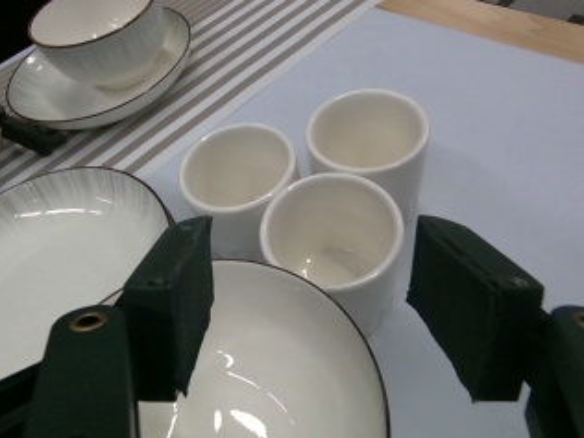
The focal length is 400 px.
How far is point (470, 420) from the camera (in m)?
0.186
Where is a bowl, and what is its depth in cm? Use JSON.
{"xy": [115, 60], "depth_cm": 32.7}
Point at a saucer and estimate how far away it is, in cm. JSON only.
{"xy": [63, 104], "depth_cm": 38.1}
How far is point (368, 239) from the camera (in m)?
0.207
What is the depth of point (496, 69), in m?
0.317
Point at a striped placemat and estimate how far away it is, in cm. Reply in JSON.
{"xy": [255, 36], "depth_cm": 40.6}
